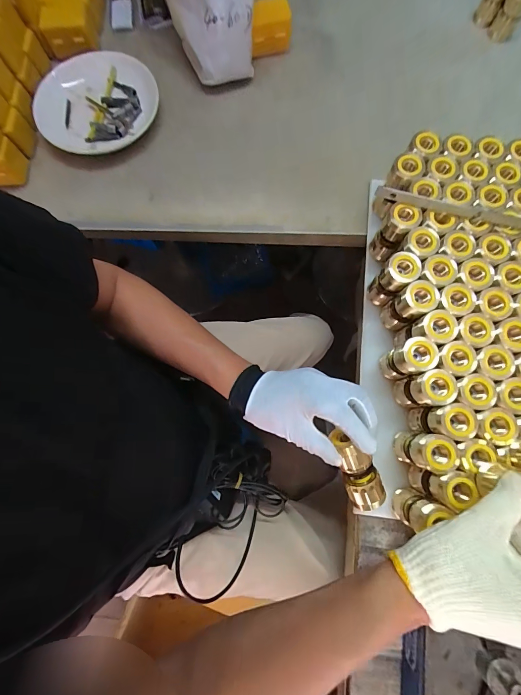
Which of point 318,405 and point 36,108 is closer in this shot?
point 318,405

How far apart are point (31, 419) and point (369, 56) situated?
3.414 ft

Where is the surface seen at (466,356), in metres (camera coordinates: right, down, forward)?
(0.236, 0.010, 0.360)

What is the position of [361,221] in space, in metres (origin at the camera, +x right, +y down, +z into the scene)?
(0.162, -0.203, 0.507)

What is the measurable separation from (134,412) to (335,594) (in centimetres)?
31.2

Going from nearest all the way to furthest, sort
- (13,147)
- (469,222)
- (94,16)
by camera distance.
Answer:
(469,222)
(13,147)
(94,16)

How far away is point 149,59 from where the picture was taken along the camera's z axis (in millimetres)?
570

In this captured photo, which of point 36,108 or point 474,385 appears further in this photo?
point 36,108

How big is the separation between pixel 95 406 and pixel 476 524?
17.03 inches

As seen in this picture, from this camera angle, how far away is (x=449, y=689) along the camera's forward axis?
0.338m

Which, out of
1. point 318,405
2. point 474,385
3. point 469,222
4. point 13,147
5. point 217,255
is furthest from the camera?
point 217,255

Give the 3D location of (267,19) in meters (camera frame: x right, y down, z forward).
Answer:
(0.012, -0.532, 0.510)

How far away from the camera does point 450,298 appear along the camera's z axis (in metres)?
0.386

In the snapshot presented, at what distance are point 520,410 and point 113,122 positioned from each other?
71.0 cm

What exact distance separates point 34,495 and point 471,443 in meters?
0.516

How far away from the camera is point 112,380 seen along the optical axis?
425 mm

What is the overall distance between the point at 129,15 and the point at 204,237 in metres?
0.435

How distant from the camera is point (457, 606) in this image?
0.239 m

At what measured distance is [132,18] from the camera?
0.560 m

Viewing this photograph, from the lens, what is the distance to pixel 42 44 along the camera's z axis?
544 mm

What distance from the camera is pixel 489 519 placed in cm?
26.1

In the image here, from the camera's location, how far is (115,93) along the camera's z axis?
1.767 ft
